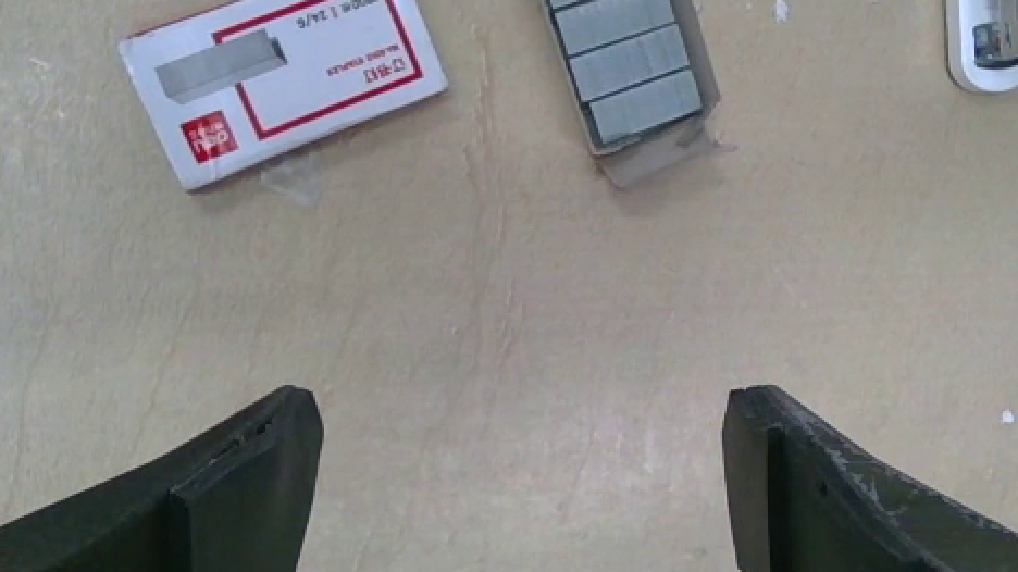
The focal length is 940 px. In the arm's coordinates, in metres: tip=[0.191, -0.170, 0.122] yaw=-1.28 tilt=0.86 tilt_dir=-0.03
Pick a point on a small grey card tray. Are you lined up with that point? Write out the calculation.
Small grey card tray: pixel (651, 162)
Where the gripper would land if lowered vertically: (409, 333)
Error right in the picture: about 0.067 m
Error up in the picture: about 0.048 m
Picture right, in the arm's axes = (cos(yaw), sin(yaw)) = (cos(-1.28), sin(-1.28)) = (0.287, -0.958)
Picture up, in the arm's axes = (-sin(yaw), cos(yaw)) = (0.958, 0.287)
Move = error right * picture right + error up * picture up = 0.067 * (0.287, -0.958) + 0.048 * (0.958, 0.287) = (0.065, -0.050) m
New position = tip + move = (0.191, -0.170) + (0.065, -0.050) = (0.256, -0.220) m
Distance to move = sqrt(0.065^2 + (-0.050)^2) = 0.082 m
Lined up (within 0.02 m)? 0.082 >= 0.02, so no
